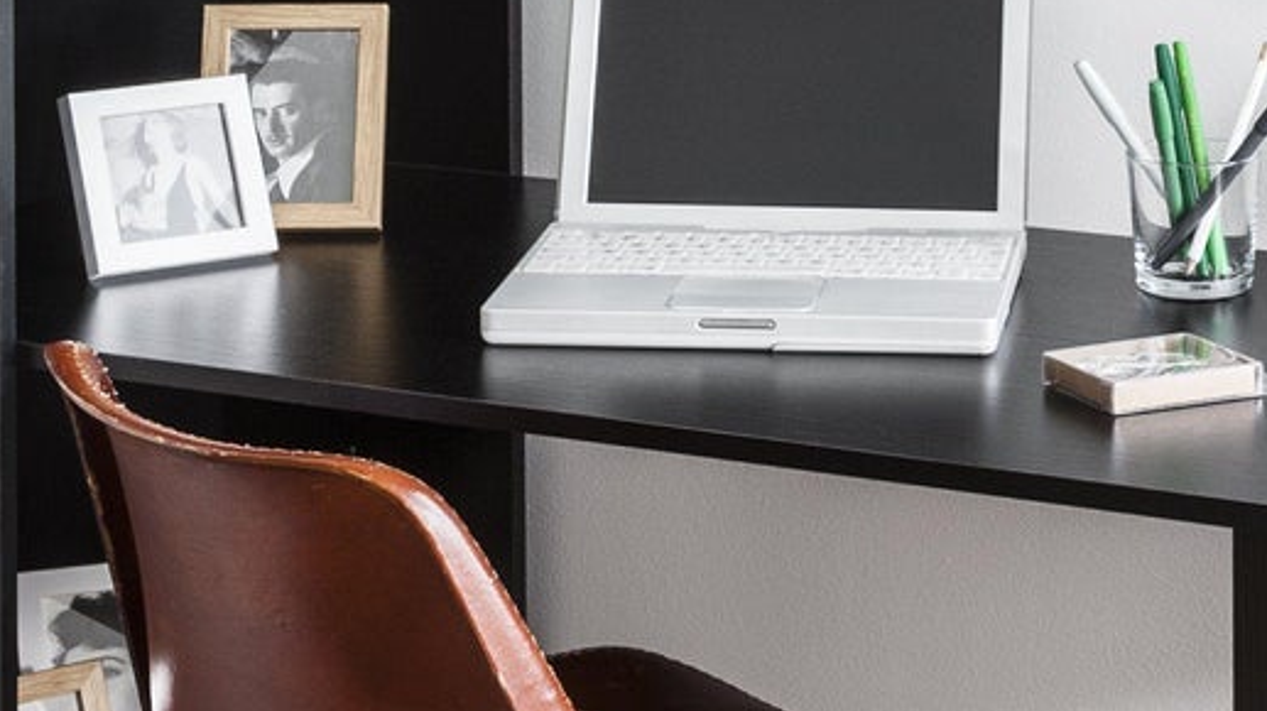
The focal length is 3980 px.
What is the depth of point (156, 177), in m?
2.467
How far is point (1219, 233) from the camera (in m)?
2.393
